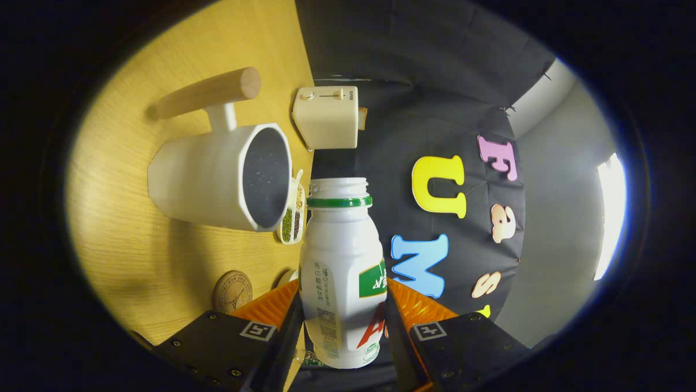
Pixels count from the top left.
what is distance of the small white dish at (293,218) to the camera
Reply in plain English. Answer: 376 mm, roughly.
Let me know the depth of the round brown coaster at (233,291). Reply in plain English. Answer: 169 mm from the camera.
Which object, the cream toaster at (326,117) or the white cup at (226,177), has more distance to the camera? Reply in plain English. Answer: The cream toaster is more distant.
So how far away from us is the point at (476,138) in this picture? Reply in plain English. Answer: The depth is 717 mm.
